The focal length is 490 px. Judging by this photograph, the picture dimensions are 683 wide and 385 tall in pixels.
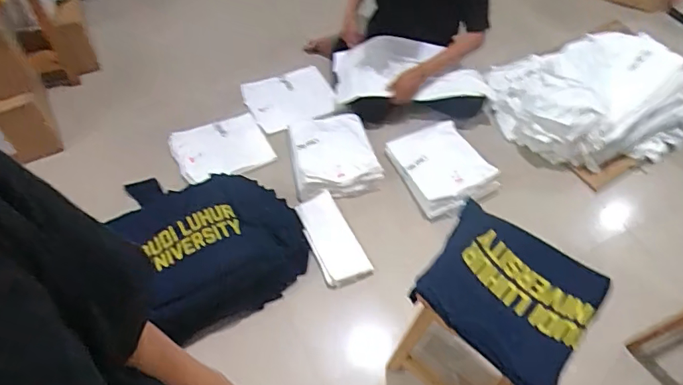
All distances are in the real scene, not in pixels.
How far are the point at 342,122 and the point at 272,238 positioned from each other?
24.28 inches

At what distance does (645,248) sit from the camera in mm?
1594

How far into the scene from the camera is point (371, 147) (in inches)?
69.82

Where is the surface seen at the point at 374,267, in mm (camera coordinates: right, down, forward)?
(107, 240, 1560)

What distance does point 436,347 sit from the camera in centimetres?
136.9

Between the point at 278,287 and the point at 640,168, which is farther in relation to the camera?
the point at 640,168

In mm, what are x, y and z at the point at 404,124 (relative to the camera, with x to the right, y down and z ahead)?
(245, -265, 1910)

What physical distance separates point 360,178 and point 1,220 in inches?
42.35

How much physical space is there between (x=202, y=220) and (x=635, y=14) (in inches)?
80.55

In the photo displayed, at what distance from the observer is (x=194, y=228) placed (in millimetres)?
1417

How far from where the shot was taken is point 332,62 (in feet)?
6.507

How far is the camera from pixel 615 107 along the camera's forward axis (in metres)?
1.696

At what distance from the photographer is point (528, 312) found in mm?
968

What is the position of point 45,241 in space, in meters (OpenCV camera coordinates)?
(-0.848, 0.140, 1.401)

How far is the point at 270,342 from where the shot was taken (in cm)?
144.0

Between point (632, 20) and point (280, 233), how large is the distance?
1.923 meters

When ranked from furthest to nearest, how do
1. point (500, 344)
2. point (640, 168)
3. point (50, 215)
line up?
point (640, 168) > point (50, 215) > point (500, 344)

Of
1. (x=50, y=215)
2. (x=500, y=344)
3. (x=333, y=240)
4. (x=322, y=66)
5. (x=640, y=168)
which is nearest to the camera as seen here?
(x=500, y=344)

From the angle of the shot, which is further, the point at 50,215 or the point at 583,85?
the point at 583,85

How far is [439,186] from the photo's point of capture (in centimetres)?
169.7

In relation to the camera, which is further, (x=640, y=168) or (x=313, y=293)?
(x=640, y=168)

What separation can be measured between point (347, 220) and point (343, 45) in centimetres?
80.7

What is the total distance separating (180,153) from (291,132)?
0.415m
